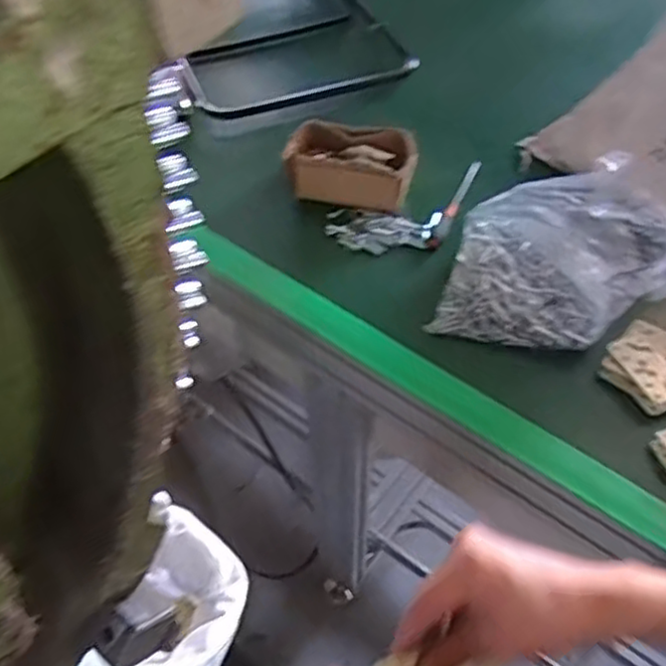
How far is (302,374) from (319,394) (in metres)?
0.033

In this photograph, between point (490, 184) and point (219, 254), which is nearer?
point (219, 254)

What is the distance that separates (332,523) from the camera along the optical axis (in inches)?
49.84

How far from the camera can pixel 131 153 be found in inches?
5.39

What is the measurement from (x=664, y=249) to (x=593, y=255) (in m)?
0.072

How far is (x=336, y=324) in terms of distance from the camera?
2.503ft

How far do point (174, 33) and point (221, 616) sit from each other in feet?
4.131

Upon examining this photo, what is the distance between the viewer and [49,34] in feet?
0.351

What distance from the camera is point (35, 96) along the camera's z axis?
11.0 cm

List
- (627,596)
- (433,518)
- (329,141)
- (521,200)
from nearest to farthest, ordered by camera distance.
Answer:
1. (627,596)
2. (521,200)
3. (329,141)
4. (433,518)

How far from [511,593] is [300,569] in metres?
1.091

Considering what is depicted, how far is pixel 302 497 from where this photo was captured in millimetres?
1273

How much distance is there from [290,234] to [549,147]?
14.64 inches

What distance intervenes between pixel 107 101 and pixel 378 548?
128.7cm

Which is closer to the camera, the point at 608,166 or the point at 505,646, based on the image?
the point at 505,646

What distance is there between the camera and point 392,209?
857mm

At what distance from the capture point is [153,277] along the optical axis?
16.1 centimetres

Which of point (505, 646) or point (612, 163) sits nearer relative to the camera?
point (505, 646)

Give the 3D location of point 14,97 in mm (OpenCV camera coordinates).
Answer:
(-48, -36, 107)

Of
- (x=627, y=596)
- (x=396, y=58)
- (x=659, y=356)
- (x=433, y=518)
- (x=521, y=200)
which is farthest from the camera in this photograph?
(x=433, y=518)

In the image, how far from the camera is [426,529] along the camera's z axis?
135.1 cm

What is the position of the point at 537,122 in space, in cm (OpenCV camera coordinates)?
(33.2, -34.2, 114.8)

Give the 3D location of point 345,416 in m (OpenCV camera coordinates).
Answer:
(0.015, 0.102, 0.858)
